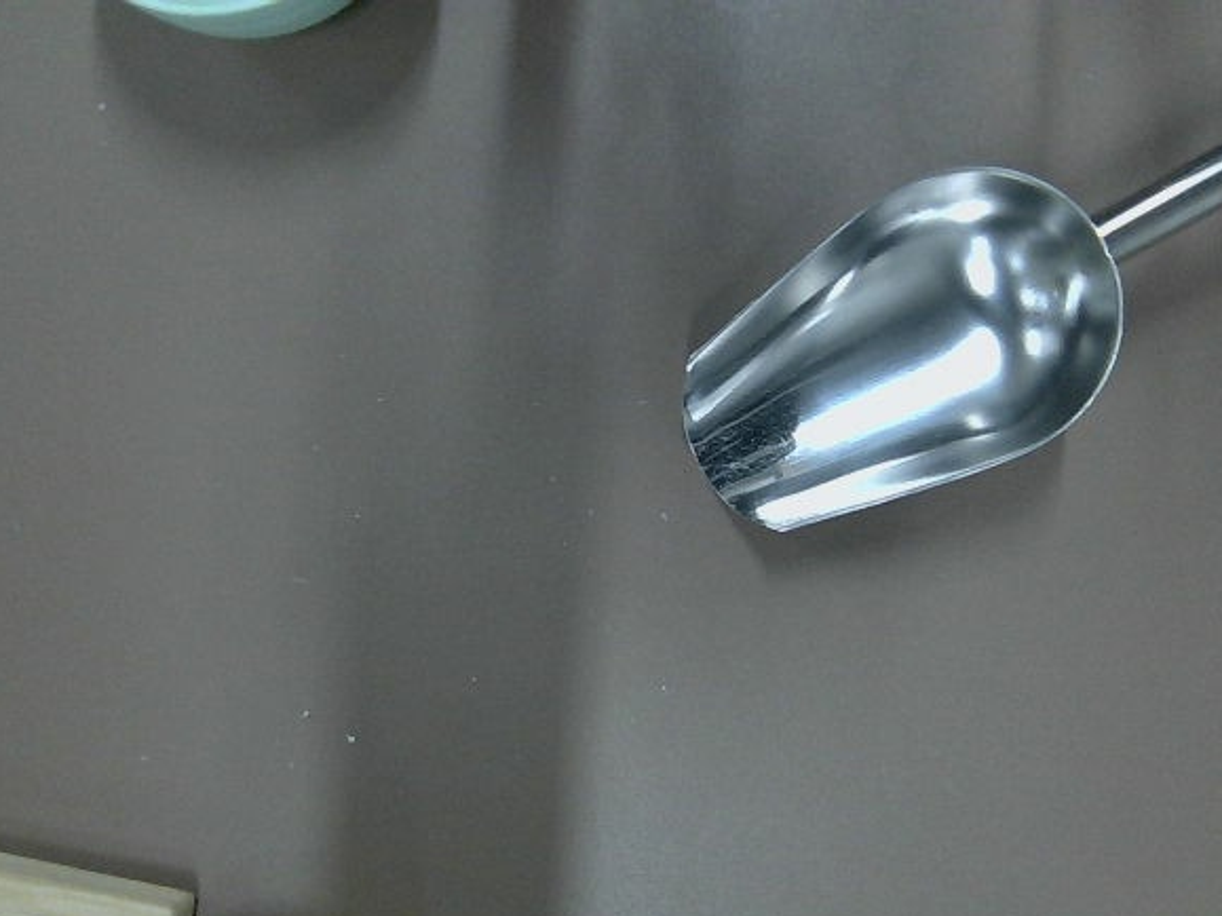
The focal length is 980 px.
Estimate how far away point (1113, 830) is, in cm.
34.8
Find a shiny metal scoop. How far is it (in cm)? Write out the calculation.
Location: (948, 332)
Edges: (963, 171), (1052, 437)
Size in the image = √((1052 − 963)² + (437 − 171)²) = 280 px
True size ≈ 9.2 cm
Distance from the camera = focal length × true size / size in the image = 980 × 9.2 / 280 = 32.2 cm
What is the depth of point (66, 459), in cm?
37.3
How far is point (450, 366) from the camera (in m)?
0.366
